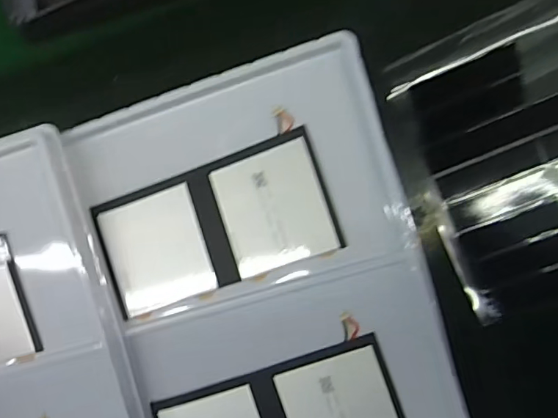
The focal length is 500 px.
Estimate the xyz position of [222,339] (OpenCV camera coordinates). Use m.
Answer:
(-0.042, 0.097, 0.360)

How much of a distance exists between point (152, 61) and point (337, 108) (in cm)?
18.6

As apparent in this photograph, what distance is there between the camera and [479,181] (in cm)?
36.4

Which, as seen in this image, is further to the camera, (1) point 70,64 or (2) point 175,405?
(1) point 70,64

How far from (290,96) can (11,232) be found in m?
0.224

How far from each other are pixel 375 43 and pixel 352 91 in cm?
4.2

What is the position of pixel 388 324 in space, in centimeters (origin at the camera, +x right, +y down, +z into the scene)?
(7.5, 8.1, 34.7)

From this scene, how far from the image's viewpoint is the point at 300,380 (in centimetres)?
35.0

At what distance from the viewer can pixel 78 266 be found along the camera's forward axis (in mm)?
341

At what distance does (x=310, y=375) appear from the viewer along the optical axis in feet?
1.147

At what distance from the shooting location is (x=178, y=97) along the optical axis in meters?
0.373

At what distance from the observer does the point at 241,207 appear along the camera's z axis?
1.204 ft

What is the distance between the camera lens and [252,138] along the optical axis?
0.375 m

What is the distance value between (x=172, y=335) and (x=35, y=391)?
0.109 m

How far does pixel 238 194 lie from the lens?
36.8 cm

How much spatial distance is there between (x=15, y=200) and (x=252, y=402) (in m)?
0.226

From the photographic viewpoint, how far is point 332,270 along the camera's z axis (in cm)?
35.6

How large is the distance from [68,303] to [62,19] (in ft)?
0.734

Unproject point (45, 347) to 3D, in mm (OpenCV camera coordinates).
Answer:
(-172, 102, 347)
